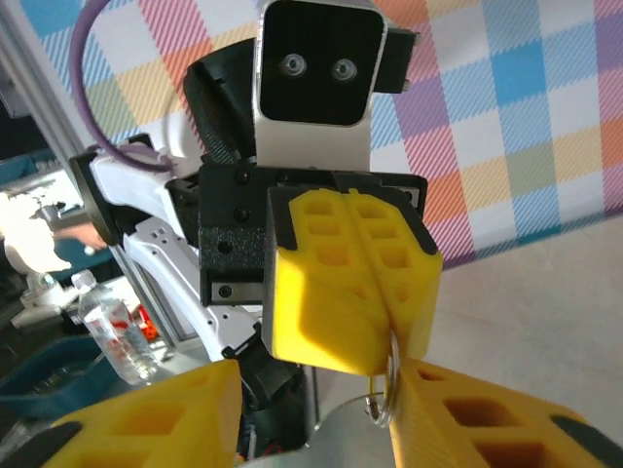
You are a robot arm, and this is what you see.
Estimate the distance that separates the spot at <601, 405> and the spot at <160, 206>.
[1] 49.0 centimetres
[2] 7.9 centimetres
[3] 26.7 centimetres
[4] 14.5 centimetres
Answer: [1]
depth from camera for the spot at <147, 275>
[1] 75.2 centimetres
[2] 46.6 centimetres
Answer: [1]
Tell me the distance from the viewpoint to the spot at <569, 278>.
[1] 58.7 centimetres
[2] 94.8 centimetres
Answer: [1]
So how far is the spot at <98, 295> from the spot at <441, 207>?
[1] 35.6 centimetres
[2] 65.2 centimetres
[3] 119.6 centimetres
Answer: [2]
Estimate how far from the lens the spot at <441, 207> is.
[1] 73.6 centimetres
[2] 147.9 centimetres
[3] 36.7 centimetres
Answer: [1]
